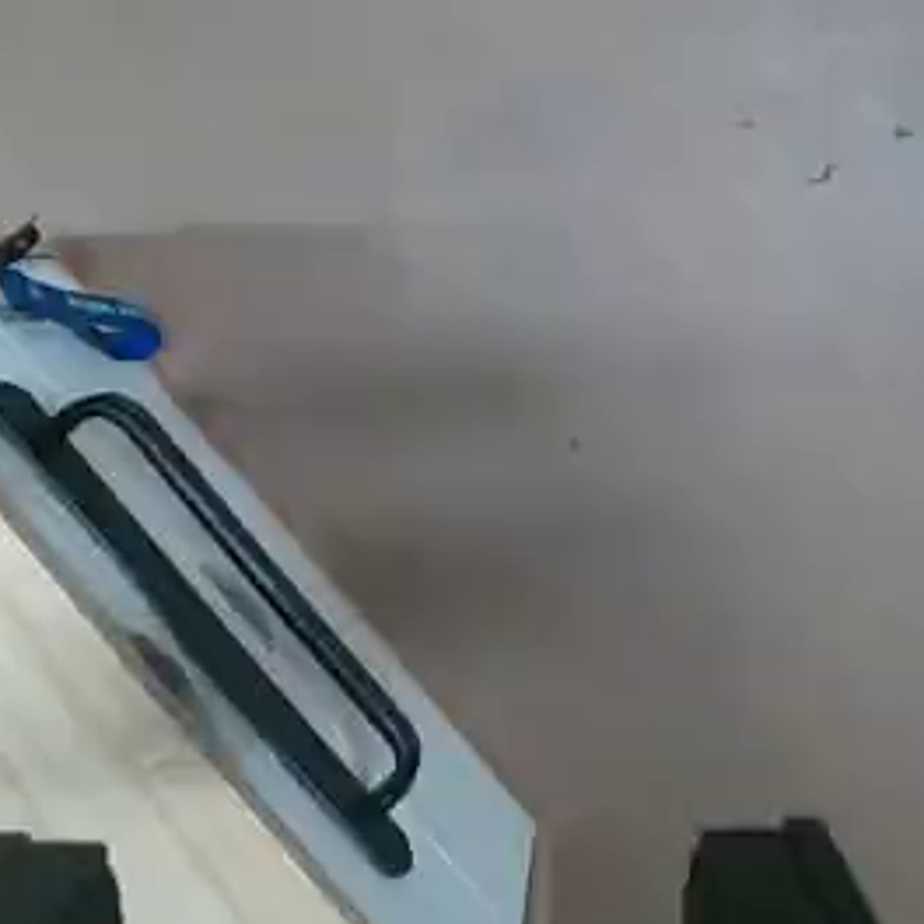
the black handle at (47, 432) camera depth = 43.0 cm
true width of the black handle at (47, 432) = 3.9 cm
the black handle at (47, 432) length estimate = 16.6 cm
